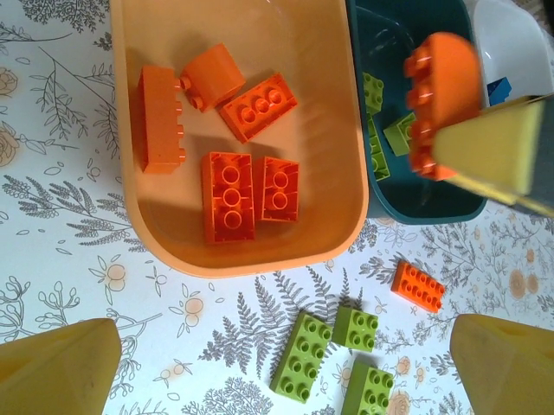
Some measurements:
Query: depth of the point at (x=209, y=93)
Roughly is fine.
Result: 24 cm
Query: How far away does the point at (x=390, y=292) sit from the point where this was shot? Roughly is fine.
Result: 34 cm
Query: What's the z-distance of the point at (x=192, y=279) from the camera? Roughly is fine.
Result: 24 cm
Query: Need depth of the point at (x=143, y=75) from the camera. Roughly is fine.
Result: 21 cm
